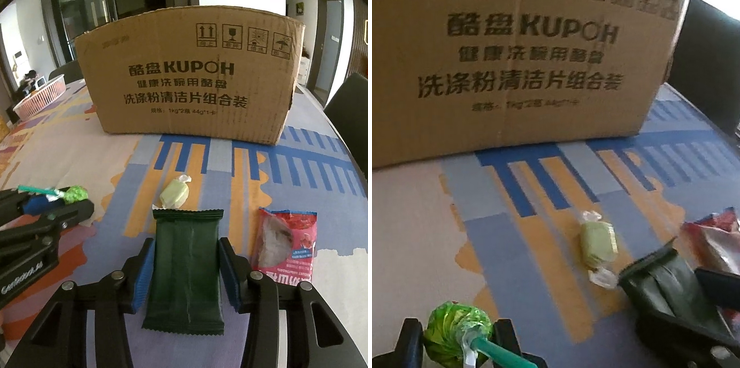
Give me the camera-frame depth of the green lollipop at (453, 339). 91 millimetres.
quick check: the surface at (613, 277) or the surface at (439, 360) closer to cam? The surface at (439, 360).
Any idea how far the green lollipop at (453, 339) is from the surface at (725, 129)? 716 millimetres.
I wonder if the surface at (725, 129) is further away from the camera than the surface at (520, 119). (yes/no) Yes.
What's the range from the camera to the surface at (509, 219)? 179 millimetres.
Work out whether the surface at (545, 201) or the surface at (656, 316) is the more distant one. The surface at (545, 201).
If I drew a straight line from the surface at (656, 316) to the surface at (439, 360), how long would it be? 93 millimetres.
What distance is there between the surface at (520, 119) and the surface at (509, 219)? 67 millimetres.
